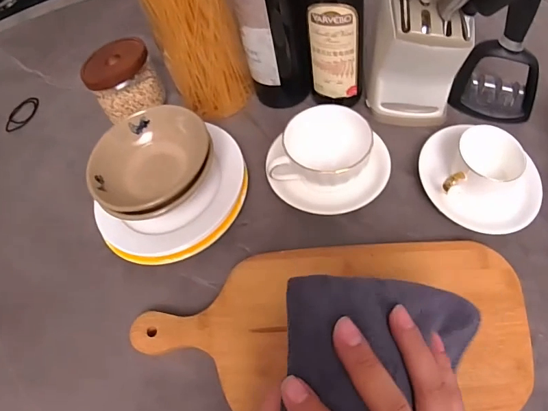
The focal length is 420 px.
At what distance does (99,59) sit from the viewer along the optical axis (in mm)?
501

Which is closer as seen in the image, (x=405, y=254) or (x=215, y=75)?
(x=405, y=254)

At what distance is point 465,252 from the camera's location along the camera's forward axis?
384mm

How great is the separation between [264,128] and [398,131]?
0.528ft

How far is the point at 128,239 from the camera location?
1.446 ft

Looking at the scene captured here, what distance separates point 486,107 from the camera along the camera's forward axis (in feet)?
1.58

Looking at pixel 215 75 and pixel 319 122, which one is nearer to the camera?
pixel 319 122

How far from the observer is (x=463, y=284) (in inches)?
14.17

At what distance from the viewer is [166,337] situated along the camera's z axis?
385mm

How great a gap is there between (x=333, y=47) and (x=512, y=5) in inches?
8.00

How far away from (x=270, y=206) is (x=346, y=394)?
272mm

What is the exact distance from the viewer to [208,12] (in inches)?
16.72

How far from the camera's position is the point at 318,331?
0.741ft

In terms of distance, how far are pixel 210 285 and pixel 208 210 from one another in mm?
80

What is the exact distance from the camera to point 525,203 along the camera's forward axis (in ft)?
1.31

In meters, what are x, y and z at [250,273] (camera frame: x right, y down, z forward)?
(-0.024, 0.067, 0.414)

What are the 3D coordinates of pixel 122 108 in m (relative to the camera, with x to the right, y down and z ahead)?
(-0.194, -0.132, 0.514)

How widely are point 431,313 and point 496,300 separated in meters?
0.15

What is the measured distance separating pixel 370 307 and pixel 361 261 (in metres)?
0.16

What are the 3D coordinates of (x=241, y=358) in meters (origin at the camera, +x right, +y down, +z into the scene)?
(-0.030, 0.136, 0.361)
